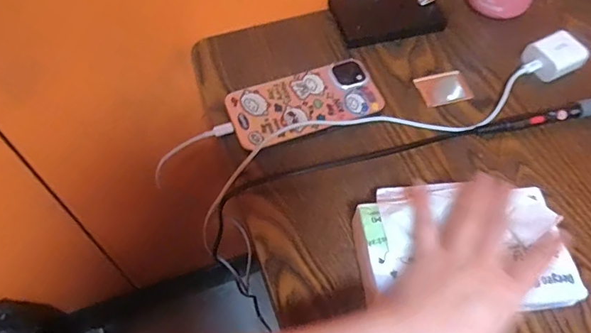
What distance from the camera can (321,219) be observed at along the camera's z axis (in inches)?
15.56

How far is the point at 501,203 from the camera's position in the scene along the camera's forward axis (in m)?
0.330

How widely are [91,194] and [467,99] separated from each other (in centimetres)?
49.5

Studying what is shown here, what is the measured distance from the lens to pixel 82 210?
651mm

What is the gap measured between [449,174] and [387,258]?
0.126 metres

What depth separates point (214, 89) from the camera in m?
0.452

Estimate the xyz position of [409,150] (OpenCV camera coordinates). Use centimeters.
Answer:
(10.6, -1.5, 43.4)

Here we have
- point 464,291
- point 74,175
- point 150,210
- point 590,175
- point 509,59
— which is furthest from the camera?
point 150,210

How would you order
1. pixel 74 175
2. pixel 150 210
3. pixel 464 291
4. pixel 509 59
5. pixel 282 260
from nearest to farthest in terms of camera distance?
1. pixel 464 291
2. pixel 282 260
3. pixel 509 59
4. pixel 74 175
5. pixel 150 210

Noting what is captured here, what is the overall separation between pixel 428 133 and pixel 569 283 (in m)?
0.171

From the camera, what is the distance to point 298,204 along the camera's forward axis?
15.81 inches

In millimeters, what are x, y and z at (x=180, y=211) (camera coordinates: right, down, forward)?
(-188, 74, 763)

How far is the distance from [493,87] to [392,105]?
11.0cm

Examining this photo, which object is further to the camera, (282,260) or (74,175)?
(74,175)

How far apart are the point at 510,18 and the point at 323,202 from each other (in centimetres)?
30.8

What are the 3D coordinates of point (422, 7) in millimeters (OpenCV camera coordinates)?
(138, -174, 510)

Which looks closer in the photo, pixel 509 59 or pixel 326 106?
pixel 326 106

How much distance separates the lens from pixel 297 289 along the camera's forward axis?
365 mm

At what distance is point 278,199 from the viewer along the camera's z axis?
0.403 metres

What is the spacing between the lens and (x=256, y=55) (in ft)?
1.585

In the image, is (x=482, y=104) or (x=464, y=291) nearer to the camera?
(x=464, y=291)

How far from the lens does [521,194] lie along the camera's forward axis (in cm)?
37.1

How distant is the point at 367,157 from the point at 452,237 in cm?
12.8
